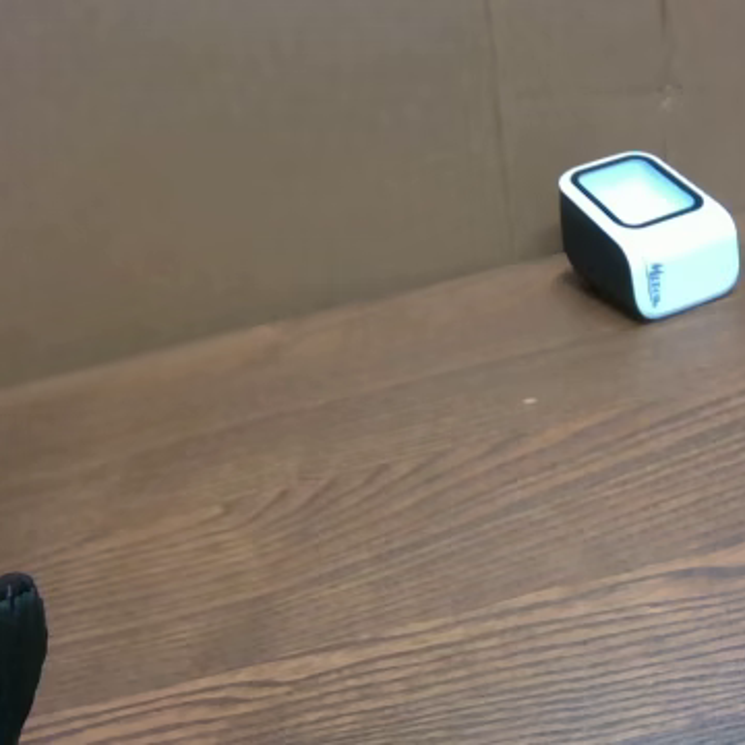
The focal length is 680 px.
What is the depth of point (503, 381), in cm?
45.3
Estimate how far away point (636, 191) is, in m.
0.494
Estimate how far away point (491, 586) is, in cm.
30.6
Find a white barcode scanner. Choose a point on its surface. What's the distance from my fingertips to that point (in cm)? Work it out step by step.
Where the fingertips would meet: at (381, 612), depth ≈ 9.5 cm
White barcode scanner: at (648, 230), depth ≈ 46.3 cm
Forward = object depth - fingertip depth = 46.3 - 9.5 = 36.8 cm
Right of the fingertips ≈ 18.1 cm
Down from the fingertips ≈ -13.3 cm
Distance = sqrt(forward^2 + right^2 + down^2) = sqrt(36.8^2 + 18.1^2 + (-13.3)^2) = 43.1 cm
